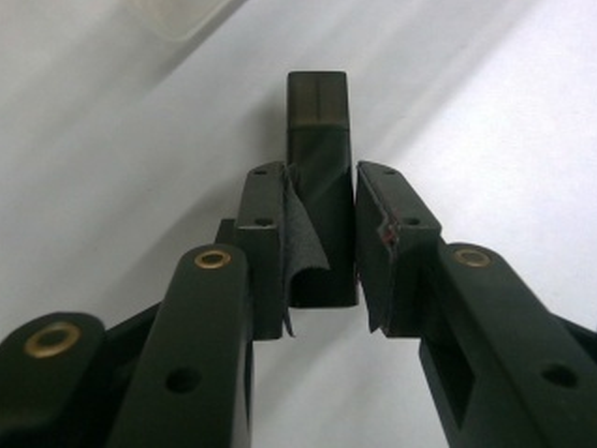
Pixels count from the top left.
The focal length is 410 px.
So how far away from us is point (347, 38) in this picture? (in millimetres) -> Approximately 126 millimetres.
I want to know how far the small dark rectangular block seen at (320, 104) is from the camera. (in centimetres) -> 10.1 centimetres, roughly.
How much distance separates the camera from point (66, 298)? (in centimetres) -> Estimated at 11.3 centimetres.
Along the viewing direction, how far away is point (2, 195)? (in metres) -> Maybe 0.114 metres.
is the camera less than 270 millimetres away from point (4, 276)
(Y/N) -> Y.
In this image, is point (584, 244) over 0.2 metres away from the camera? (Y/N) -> N.
